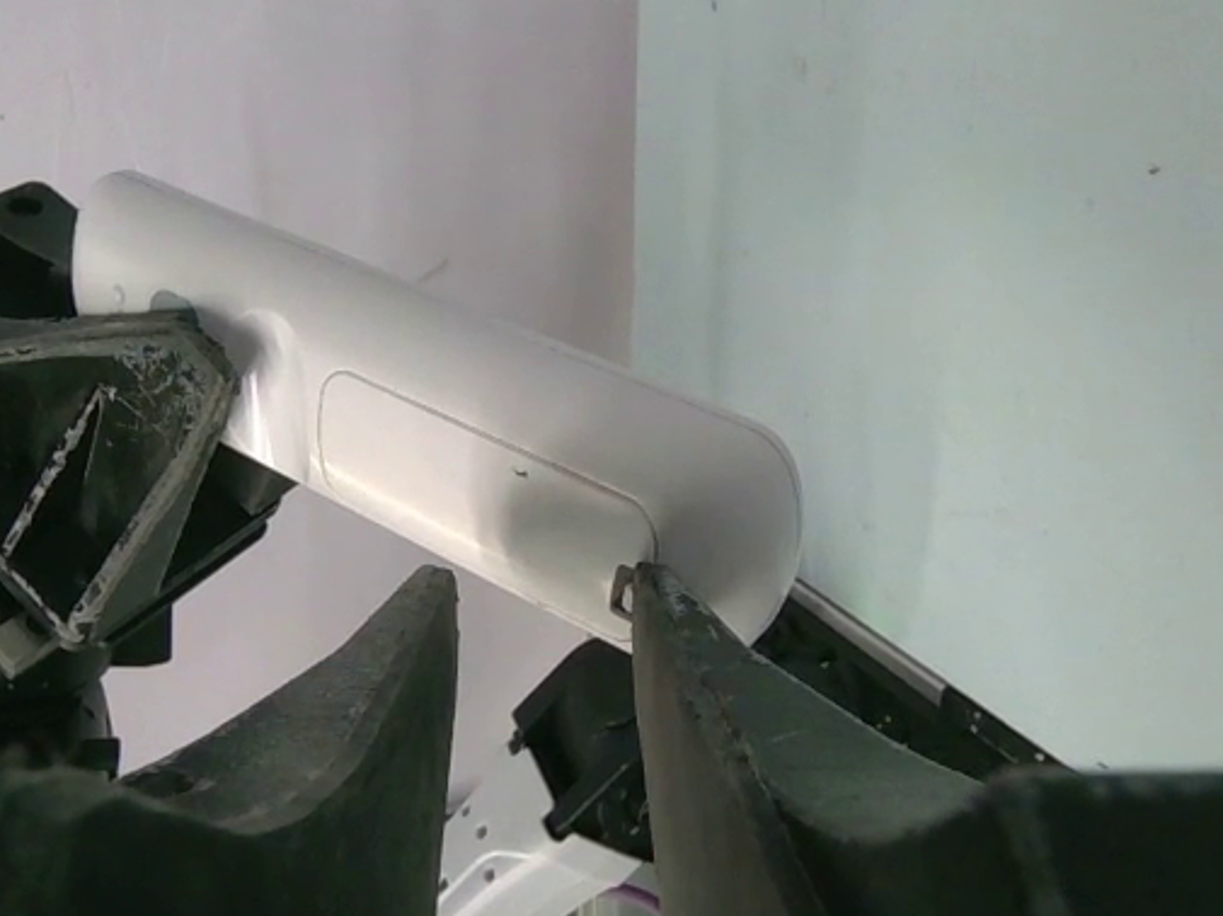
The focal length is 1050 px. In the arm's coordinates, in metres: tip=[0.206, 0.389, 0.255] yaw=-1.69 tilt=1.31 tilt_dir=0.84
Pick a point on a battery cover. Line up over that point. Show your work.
Battery cover: at (483, 471)
Going straight down, the gripper lands at: (580, 582)
Error right in the picture: about -0.016 m
Error up in the picture: about 0.013 m
Picture right, in the arm's axes = (cos(yaw), sin(yaw)) = (cos(-1.69), sin(-1.69)) = (-0.119, -0.993)
Picture up, in the arm's axes = (-sin(yaw), cos(yaw)) = (0.993, -0.119)
Move = error right * picture right + error up * picture up = -0.016 * (-0.119, -0.993) + 0.013 * (0.993, -0.119) = (0.015, 0.014) m
Goal = tip + move = (0.206, 0.389) + (0.015, 0.014) = (0.221, 0.403) m
Length of the move = sqrt(0.015^2 + 0.014^2) = 0.021 m
Lined up before moving (within 0.02 m)? 0.021 >= 0.02, so no
